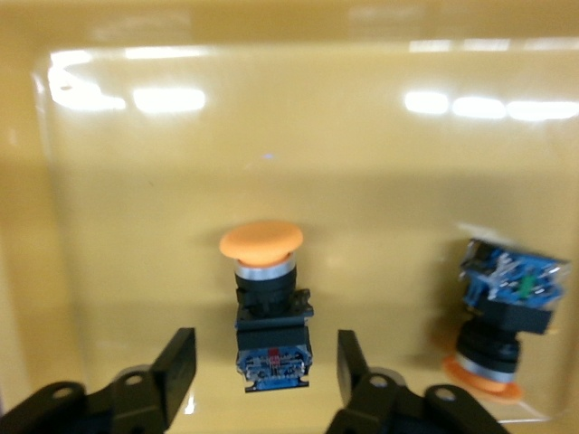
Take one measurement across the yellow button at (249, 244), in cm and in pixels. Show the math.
True span ≈ 3.8 cm
Endpoints: (220, 244), (300, 244)
Span in pixels = 300 − 220 = 80 px
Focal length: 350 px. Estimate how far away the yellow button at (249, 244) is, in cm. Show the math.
Depth = focal length × true span ÷ span in pixels = 350 × 3.8 ÷ 80 = 16.6 cm
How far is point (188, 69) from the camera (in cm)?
16.5
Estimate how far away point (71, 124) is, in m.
0.168
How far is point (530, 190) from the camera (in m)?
0.184
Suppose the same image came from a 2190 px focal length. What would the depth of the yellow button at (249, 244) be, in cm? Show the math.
Depth = focal length × true span ÷ span in pixels = 2190 × 3.8 ÷ 80 = 104.0 cm
